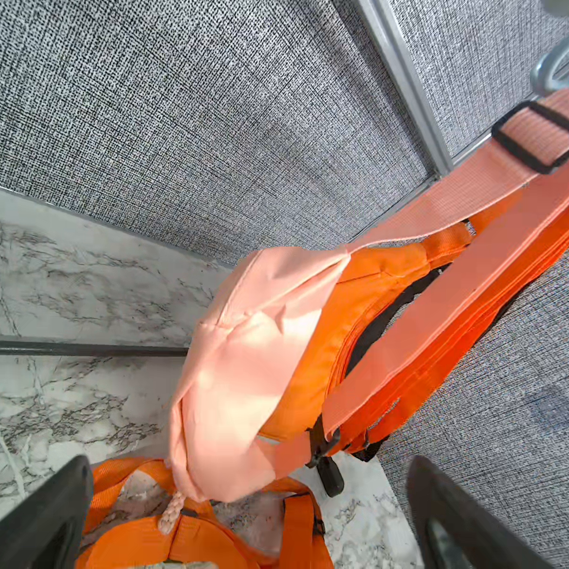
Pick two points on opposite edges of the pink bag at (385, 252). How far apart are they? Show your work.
True size ≈ 36.1 cm
Edge pixels: (172, 470), (533, 103)
Size in pixels = √((533 − 172)² + (470 − 103)²) = 515 px
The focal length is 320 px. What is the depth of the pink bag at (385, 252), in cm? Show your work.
Depth = focal length × true size ÷ size in pixels = 320 × 36.1 ÷ 515 = 22.4 cm
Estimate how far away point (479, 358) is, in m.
0.683
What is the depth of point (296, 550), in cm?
39.1
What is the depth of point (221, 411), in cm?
26.5
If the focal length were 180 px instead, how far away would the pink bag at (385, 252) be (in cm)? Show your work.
Depth = focal length × true size ÷ size in pixels = 180 × 36.1 ÷ 515 = 12.6 cm
